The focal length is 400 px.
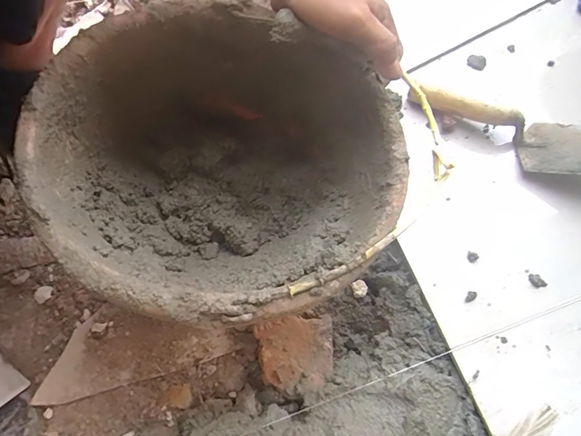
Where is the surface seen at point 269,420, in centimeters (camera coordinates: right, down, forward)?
(-1.9, 19.0, 37.8)

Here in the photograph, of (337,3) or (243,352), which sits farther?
(243,352)

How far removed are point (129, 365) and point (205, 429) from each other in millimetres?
107

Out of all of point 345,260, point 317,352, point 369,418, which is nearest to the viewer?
point 345,260

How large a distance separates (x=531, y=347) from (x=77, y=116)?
481 mm

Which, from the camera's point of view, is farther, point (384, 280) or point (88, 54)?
point (384, 280)

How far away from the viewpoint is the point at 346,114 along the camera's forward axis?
38.4cm

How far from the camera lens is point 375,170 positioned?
35.4 cm

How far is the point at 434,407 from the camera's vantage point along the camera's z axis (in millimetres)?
383

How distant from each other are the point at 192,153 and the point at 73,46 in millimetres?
151

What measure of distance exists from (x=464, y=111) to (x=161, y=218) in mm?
393

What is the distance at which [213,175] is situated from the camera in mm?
436

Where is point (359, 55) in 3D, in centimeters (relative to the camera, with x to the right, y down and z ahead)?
(5.6, -13.3, 32.9)

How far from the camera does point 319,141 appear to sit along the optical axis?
16.78 inches

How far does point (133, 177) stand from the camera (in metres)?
0.410

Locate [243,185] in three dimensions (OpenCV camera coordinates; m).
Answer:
(-0.051, -0.035, 0.444)

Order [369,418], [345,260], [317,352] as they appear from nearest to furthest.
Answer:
[345,260]
[369,418]
[317,352]

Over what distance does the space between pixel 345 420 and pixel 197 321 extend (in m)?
0.190

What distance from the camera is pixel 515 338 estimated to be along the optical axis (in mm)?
413

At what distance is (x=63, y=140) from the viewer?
328 mm

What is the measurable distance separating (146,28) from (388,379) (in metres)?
0.384

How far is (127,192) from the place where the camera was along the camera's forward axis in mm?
391
